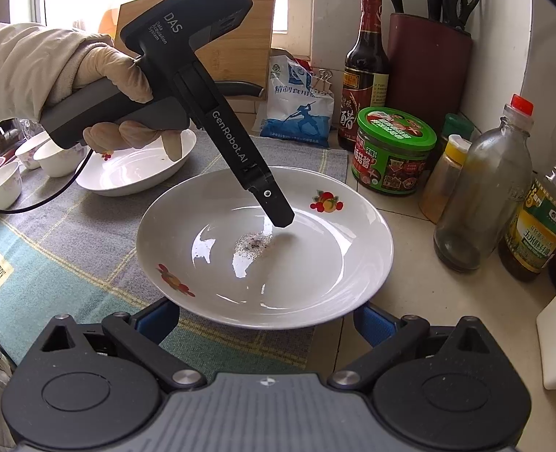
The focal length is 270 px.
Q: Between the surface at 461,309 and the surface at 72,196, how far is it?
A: It's about 491 mm.
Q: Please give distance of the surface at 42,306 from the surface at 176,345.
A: Estimated: 154 mm.
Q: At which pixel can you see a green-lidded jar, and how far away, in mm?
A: 394,155, 282 mm
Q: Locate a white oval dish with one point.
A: 131,172
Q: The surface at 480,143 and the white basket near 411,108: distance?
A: I don't see a white basket.
